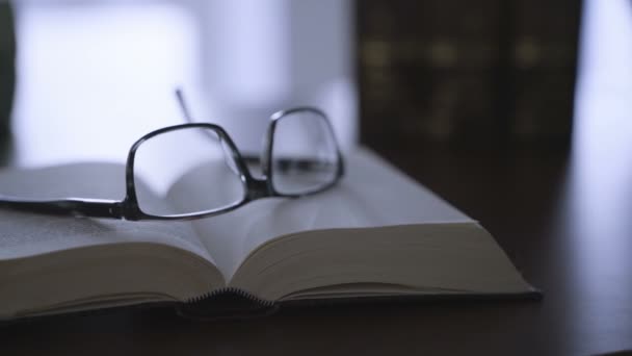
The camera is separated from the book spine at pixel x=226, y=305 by 441 millimeters.
